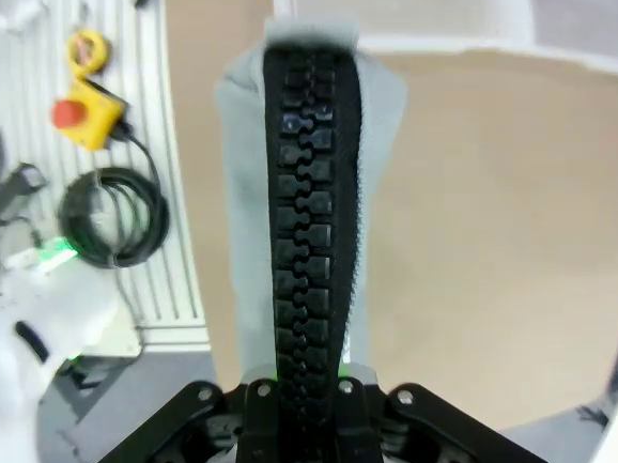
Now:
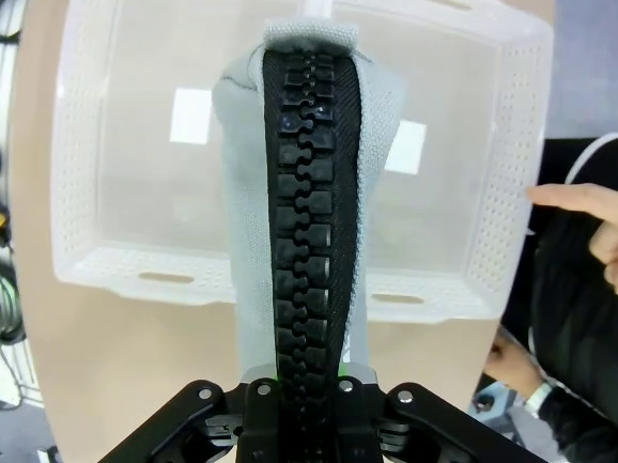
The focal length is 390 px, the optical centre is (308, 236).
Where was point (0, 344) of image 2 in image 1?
[118, 269]
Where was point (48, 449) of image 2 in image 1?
hidden
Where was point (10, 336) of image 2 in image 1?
[131, 253]
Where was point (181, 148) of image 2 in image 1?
out of view
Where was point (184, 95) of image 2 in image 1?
out of view
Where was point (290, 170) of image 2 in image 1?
moved
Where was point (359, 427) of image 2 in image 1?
on the gripper
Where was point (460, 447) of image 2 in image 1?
on the gripper
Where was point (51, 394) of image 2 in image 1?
[215, 283]
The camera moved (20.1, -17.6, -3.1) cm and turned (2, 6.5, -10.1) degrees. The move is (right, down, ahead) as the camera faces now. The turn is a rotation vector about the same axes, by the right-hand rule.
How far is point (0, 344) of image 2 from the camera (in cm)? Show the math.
Same point in image 1: (118, 269)
Lens distortion: too large to triangulate
Depth by eye ~ 50.2 cm
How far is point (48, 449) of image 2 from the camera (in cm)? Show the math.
Same point in image 1: hidden, so can't triangulate
Depth by eye ~ 148.4 cm
